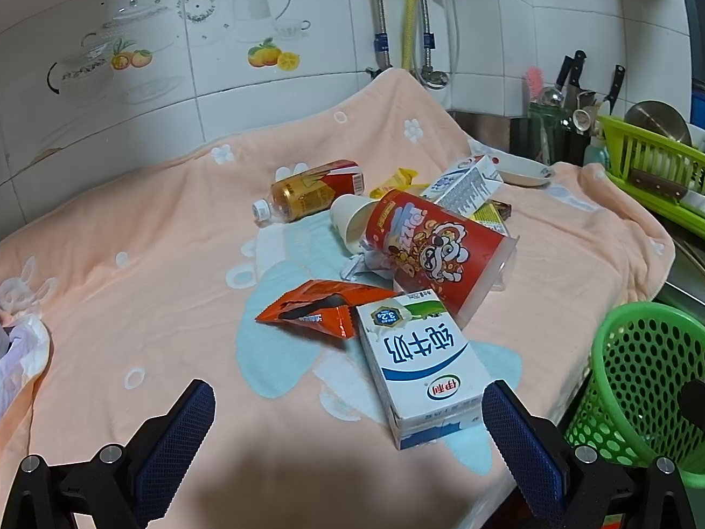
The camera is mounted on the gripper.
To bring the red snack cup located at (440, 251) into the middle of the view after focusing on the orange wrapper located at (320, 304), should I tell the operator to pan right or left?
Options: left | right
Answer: right
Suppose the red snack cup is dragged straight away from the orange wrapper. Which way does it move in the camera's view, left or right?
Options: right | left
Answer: right
